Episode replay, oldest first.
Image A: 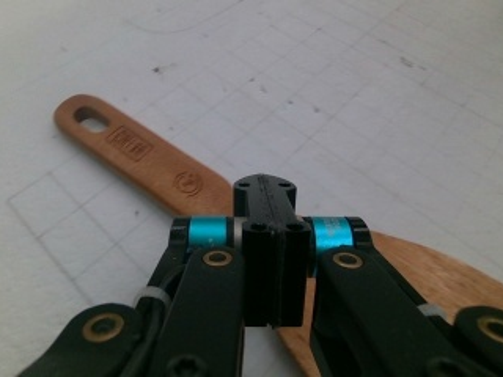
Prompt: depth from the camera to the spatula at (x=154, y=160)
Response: about 5.7 in

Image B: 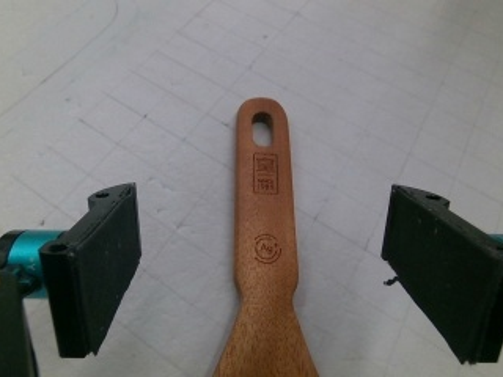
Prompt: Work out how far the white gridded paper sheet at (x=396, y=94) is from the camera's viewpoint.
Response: about 7.6 in

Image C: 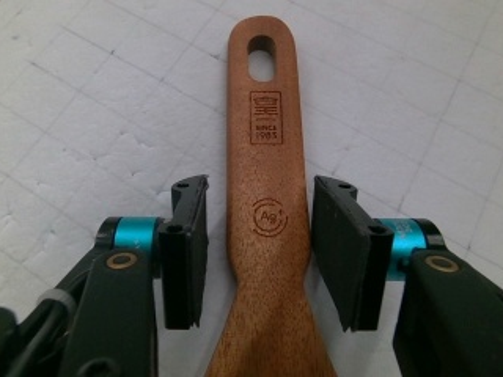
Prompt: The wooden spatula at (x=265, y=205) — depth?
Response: about 4.2 in

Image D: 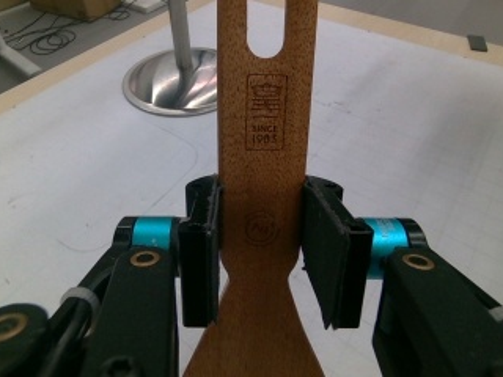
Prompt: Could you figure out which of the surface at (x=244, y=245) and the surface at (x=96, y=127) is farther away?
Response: the surface at (x=96, y=127)

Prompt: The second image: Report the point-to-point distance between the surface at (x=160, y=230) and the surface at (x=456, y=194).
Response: about 5.5 in

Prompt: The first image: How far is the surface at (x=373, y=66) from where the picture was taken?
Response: about 8.1 in

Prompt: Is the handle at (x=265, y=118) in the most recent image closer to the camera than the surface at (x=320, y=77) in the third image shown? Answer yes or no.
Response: yes

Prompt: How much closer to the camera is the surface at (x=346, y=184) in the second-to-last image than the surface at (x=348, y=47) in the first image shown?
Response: 4.8 in

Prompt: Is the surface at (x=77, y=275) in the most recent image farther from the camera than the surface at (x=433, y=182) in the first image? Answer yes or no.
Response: yes

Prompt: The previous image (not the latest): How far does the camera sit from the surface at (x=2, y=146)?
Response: about 4.5 in

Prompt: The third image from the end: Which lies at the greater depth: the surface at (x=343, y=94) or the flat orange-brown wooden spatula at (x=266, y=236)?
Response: the surface at (x=343, y=94)

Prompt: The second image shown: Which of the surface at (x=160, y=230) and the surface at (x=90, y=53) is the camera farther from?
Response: the surface at (x=90, y=53)

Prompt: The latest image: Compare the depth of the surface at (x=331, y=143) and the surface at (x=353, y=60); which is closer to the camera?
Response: the surface at (x=331, y=143)

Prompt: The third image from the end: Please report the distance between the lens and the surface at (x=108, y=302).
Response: about 3.1 in

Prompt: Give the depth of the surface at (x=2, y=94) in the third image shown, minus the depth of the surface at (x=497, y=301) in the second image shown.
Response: 2.1 in

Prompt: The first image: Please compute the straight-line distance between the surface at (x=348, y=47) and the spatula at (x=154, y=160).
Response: about 5.6 in

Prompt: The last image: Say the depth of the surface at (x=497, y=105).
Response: about 15.1 in

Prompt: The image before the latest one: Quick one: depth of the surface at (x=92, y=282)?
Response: about 2.3 in

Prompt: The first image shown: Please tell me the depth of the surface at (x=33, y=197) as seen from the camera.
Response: about 5.4 in

